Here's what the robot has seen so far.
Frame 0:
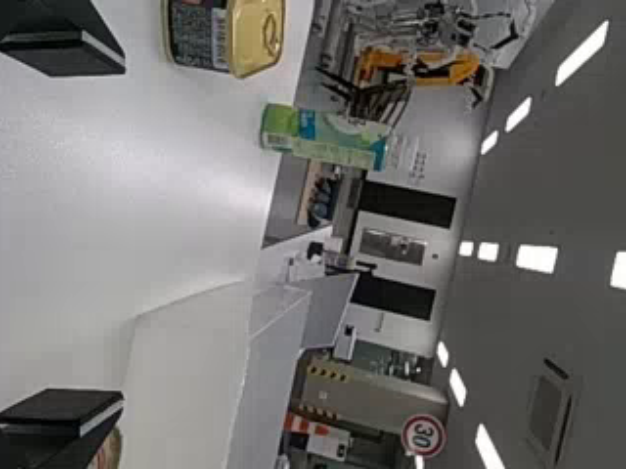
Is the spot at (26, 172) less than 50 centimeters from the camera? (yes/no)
Yes.
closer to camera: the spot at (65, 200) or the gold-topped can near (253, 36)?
The spot at (65, 200).
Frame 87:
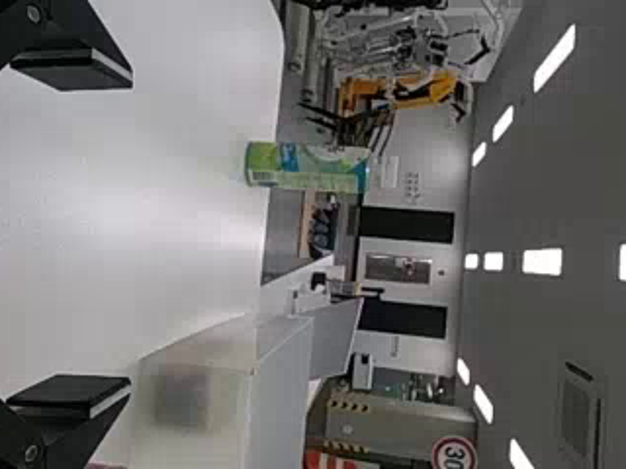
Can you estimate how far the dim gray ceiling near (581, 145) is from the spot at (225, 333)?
About 468.8 centimeters.
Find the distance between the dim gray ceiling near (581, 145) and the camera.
About 408.0 centimeters.
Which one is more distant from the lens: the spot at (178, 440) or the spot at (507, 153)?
The spot at (507, 153).
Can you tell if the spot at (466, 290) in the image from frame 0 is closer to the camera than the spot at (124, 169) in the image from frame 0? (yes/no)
No.
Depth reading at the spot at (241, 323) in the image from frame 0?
About 34.1 centimeters.
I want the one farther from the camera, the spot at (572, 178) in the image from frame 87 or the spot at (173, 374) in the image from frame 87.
The spot at (572, 178) in the image from frame 87.
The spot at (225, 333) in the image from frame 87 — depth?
About 43.2 centimeters.
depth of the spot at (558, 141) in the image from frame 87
About 472.5 centimeters.
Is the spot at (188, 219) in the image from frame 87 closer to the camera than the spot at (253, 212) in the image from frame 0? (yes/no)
Yes.
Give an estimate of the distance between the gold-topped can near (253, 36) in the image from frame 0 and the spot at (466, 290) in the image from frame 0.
About 873.8 centimeters.
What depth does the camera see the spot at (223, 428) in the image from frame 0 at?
About 29.8 centimeters.
